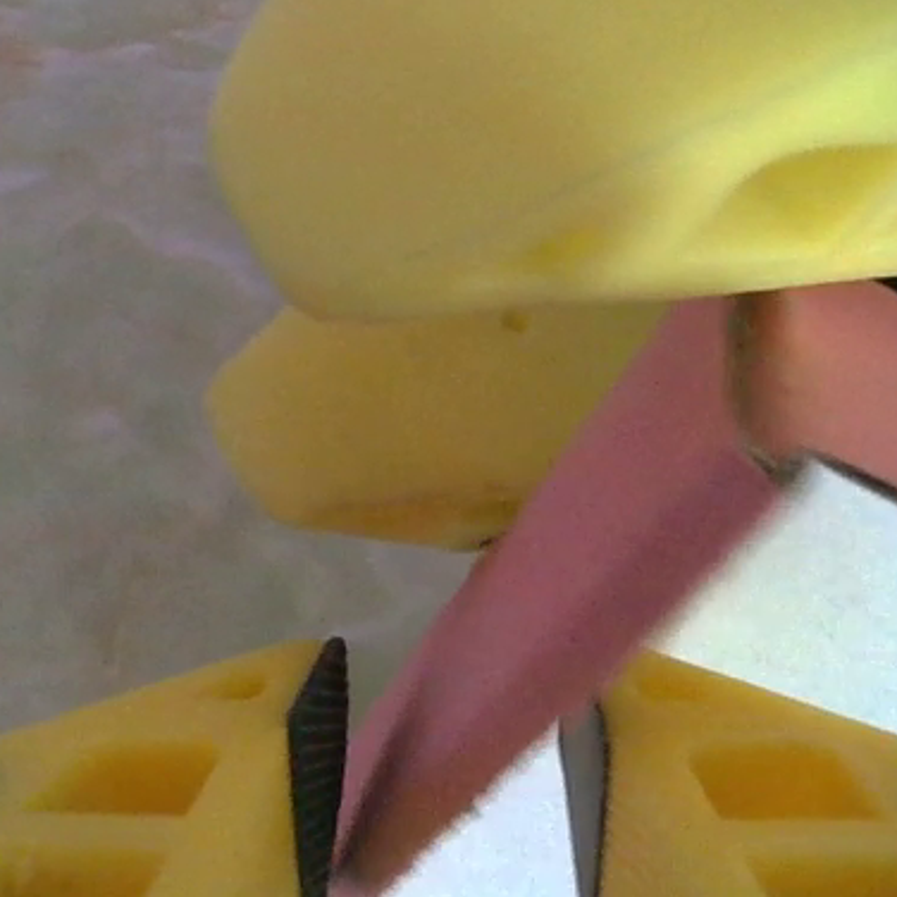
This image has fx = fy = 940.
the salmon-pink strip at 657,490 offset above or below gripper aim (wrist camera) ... 32 mm up
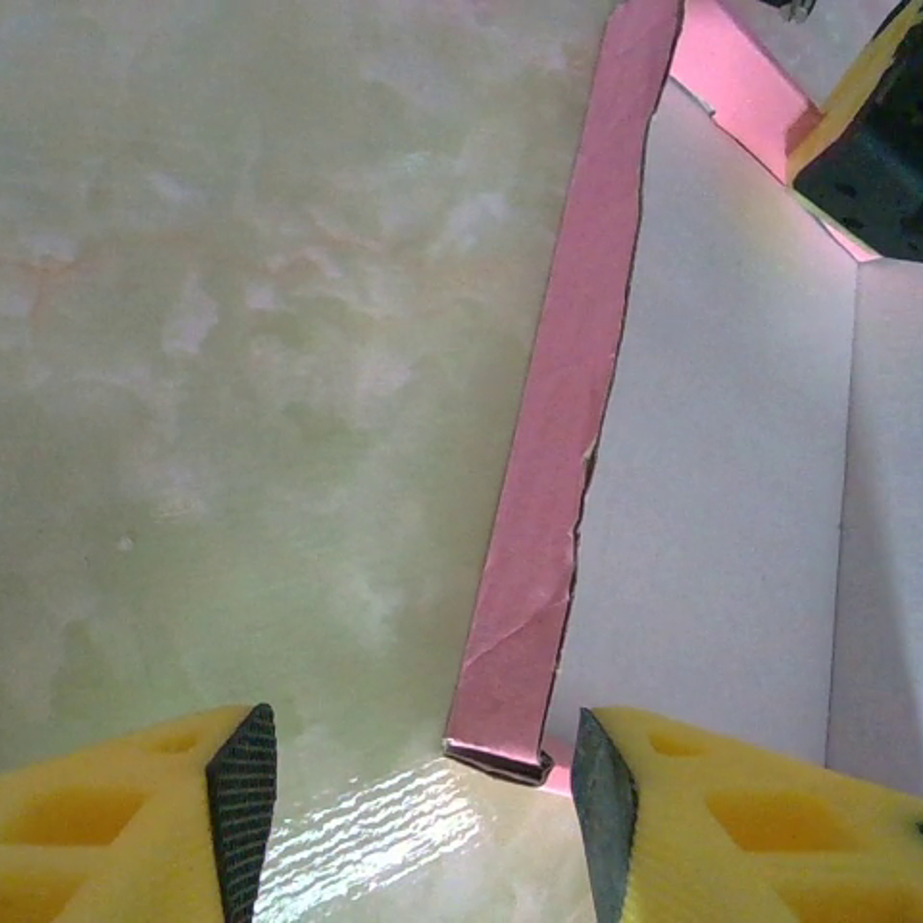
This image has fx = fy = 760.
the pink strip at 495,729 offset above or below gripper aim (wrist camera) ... 40 mm down
